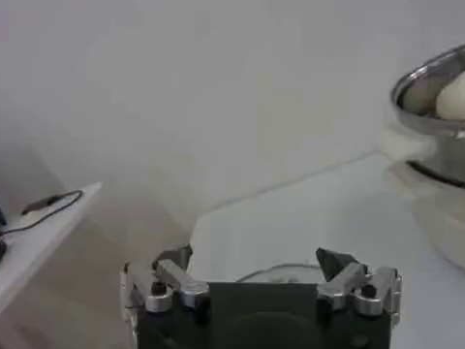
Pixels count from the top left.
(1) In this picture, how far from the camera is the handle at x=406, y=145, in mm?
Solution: The depth is 341 millimetres.
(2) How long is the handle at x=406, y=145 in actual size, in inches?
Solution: About 2.4 inches.
